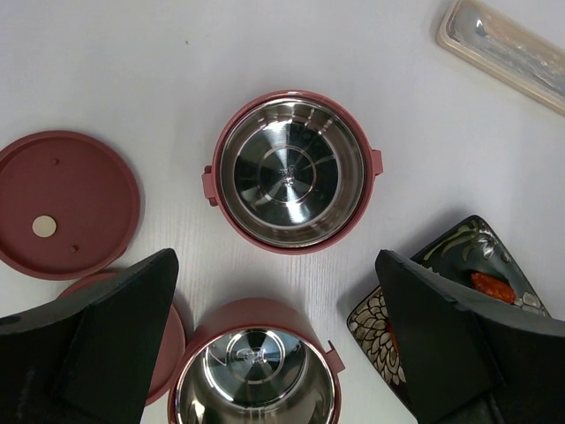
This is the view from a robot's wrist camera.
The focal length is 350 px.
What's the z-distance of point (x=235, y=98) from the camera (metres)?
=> 0.354 m.
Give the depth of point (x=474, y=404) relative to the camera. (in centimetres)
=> 7.7 cm.
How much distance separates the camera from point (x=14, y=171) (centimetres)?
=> 32.8 cm.
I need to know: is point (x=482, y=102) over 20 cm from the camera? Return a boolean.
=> True
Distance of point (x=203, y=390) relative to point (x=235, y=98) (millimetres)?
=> 291 mm.
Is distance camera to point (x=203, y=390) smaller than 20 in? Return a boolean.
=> True
